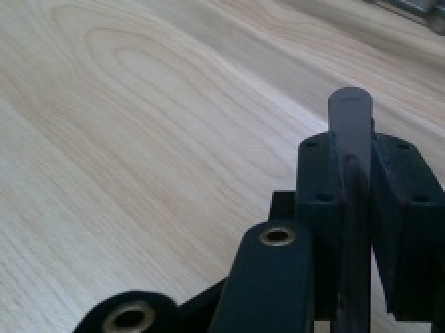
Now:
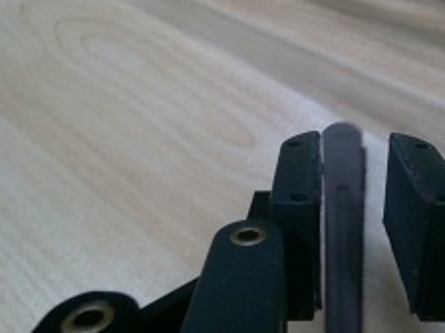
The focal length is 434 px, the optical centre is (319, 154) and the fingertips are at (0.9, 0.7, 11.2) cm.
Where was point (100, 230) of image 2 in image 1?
[132, 254]
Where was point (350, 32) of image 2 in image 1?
[388, 70]
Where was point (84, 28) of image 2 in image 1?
[118, 40]
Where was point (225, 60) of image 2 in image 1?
[262, 87]
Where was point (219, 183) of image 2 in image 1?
[257, 215]
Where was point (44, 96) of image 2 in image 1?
[76, 107]
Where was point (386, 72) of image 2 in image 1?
[423, 114]
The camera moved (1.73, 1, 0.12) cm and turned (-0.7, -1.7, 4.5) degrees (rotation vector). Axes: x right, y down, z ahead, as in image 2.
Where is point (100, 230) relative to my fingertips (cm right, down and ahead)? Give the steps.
In image 1: (132, 254)
Lens distortion: small
Without the rotation = (132, 254) rotated by (0.7, 1.7, -4.5) degrees = (156, 261)
Disparity in x = 156 - 100 = 56 px
Pixels from centre = 156 - 319 = -163 px
Depth = (focal length · move right - pixels from centre · move ahead) / disparity = (434 · 1.73 - (-163) · 0.12) / 56 = (750.82 - (-19.56)) / 56 = 770.38 / 56 = 13.8 cm
Right of the camera = (x - centre x) · depth / focal length = (100 - 319) · 13.8 / 434 = -7.0 cm
Down from the camera = (y - centre y) · depth / focal length = (230 - 154) · 13.8 / 434 = 2.4 cm
From the fingertips = (right, down, depth) - fingertips = (-7.0, 2.4, 13.8) - (0.9, 0.7, 11.2) = (-7.9, 1.7, 2.6) cm
Between the fingers? no
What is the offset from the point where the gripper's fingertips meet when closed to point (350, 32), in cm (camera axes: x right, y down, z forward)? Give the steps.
In image 1: (388, 70)
Lens distortion: small
Without the rotation = (388, 70) rotated by (0.7, 1.7, -4.5) degrees = (394, 58)
Disparity in x = 394 - 350 = 44 px
Pixels from centre = 394 - 319 = 75 px
Depth = (focal length · move right - pixels from centre · move ahead) / disparity = (434 · 1.73 - 75 · 0.12) / 44 = (750.82 - 9) / 44 = 741.82 / 44 = 16.9 cm
Right of the camera = (x - centre x) · depth / focal length = (350 - 319) · 16.9 / 434 = 1.2 cm
Down from the camera = (y - centre y) · depth / focal length = (32 - 154) · 16.9 / 434 = -4.8 cm
From the fingertips = (right, down, depth) - fingertips = (1.2, -4.8, 16.9) - (0.9, 0.7, 11.2) = (0.3, -5.5, 5.7) cm
Between the fingers? no
